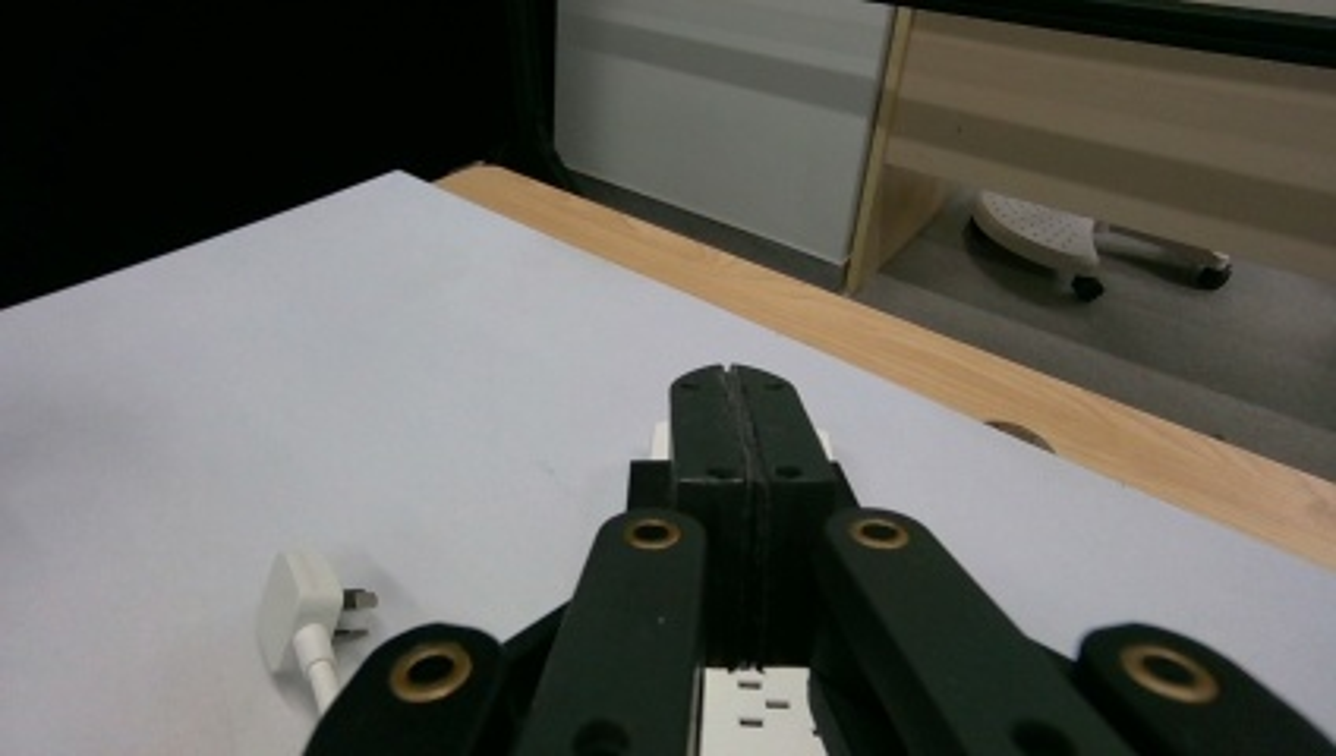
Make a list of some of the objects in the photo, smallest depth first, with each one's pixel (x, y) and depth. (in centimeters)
- white power strip: [757, 713], 22.4 cm
- white power plug: [304, 603], 23.9 cm
- office chair: [1072, 247], 163.0 cm

